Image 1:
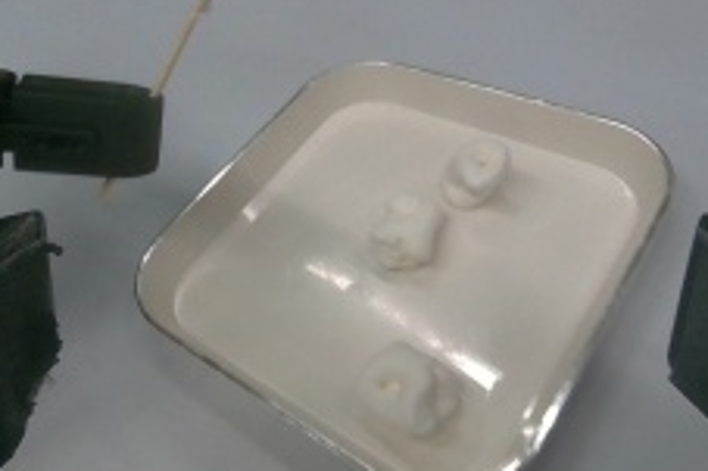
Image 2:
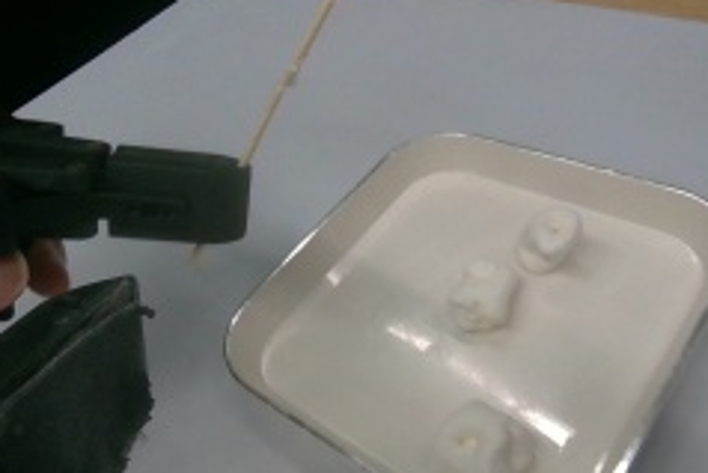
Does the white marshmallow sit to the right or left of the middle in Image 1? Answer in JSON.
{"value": "right"}
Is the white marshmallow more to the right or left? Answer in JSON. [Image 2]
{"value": "right"}
